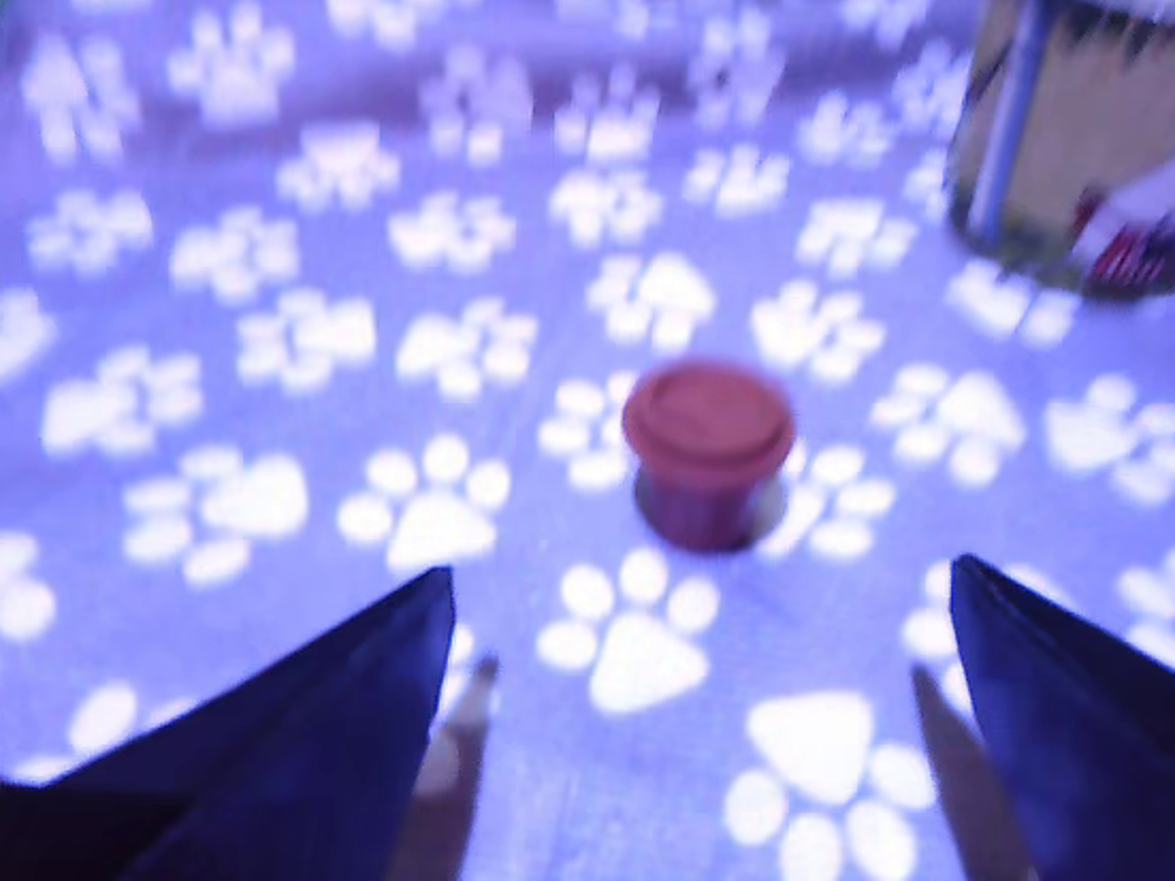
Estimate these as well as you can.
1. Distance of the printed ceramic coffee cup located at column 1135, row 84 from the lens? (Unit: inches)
8.1
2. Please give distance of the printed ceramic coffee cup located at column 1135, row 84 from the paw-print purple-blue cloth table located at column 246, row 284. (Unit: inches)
8.3
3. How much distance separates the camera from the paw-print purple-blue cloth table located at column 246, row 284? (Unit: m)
0.240
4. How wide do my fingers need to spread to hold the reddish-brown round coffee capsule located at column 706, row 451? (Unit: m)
0.028
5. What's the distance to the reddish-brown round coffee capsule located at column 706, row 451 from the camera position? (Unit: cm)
16.3
